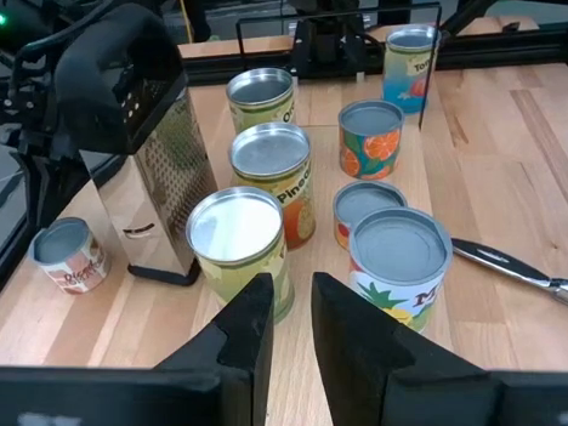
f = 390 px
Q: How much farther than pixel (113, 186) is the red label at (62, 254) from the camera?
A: approximately 6.8 centimeters
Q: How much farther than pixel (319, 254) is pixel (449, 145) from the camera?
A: approximately 15.3 centimeters
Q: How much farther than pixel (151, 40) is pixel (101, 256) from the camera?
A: approximately 10.5 centimeters
